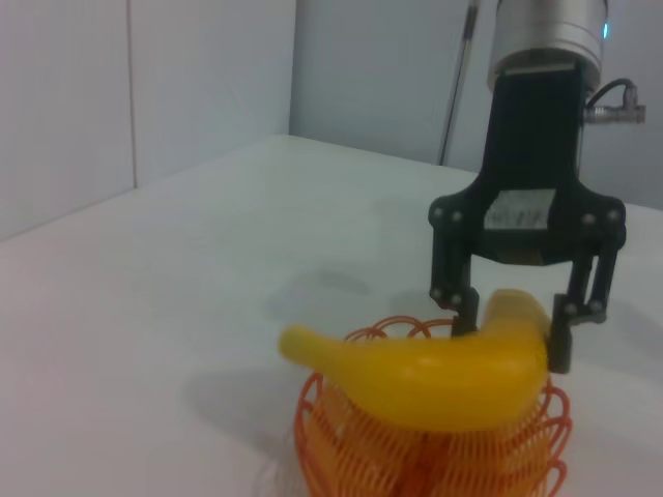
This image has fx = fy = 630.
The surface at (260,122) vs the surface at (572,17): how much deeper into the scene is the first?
Close to 558 millimeters.
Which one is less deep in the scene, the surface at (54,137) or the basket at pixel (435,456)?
the basket at pixel (435,456)
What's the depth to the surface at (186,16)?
691 millimeters.
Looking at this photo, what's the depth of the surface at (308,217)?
The surface at (308,217) sits about 664 millimeters away.
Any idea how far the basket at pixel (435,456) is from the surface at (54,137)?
I'd say 432 millimeters.
